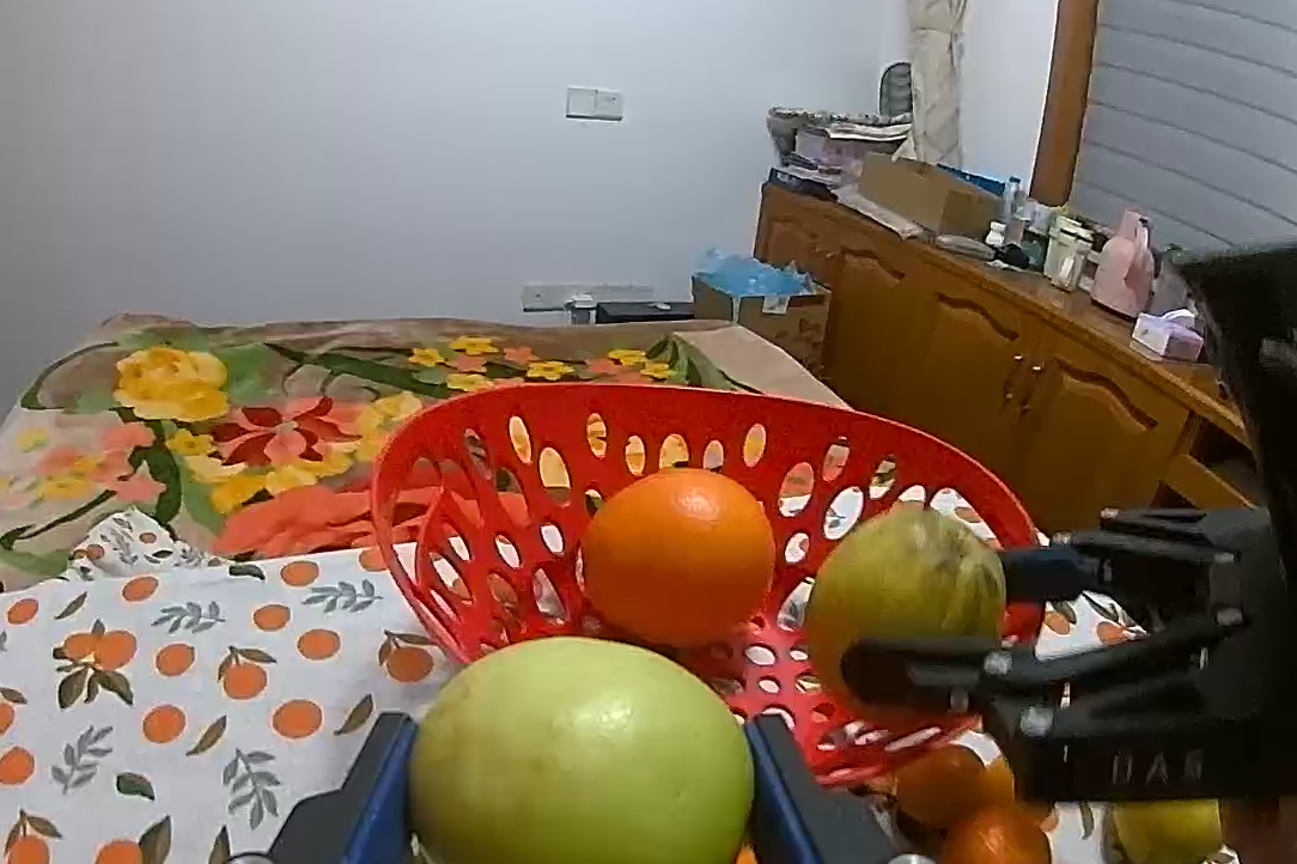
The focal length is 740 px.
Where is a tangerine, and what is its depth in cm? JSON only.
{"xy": [681, 552], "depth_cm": 28.7}
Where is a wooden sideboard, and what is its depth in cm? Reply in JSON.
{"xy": [1033, 379], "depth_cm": 130.8}
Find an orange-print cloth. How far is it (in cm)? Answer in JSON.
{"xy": [115, 725], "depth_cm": 26.3}
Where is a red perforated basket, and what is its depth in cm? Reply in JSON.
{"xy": [501, 476], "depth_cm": 33.7}
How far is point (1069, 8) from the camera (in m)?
1.218
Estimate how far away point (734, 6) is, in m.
1.749
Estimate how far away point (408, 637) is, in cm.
32.8
